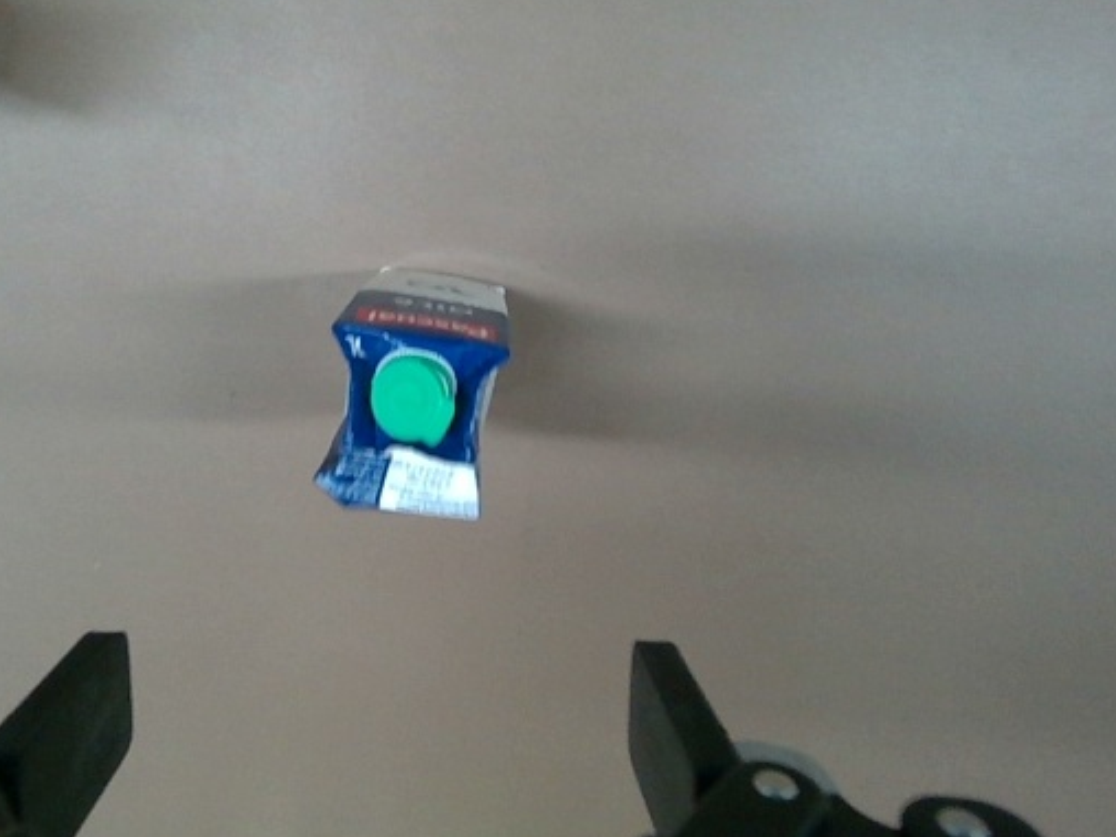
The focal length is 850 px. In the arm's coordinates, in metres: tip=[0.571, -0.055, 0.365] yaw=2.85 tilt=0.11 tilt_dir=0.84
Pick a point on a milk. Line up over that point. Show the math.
Milk: pixel (416, 403)
Going straight down, the gripper lands at: (428, 446)
Offset right in the image: about -0.003 m
Offset up in the image: about 0.018 m
Image right, in the arm's axes = (cos(yaw), sin(yaw)) = (cos(2.85), sin(2.85)) = (-0.958, 0.287)
Image up, in the arm's axes = (-sin(yaw), cos(yaw)) = (-0.287, -0.958)
Move = offset right * image right + offset up * image up = -0.003 * (-0.958, 0.287) + 0.018 * (-0.287, -0.958) = (-0.002, -0.018) m
Target = tip + move = (0.571, -0.055) + (-0.002, -0.018) = (0.569, -0.073) m
Length of the move = sqrt((-0.002)^2 + (-0.018)^2) = 0.018 m
Lined up already (within 0.02 m)? 0.018 < 0.02, so yes
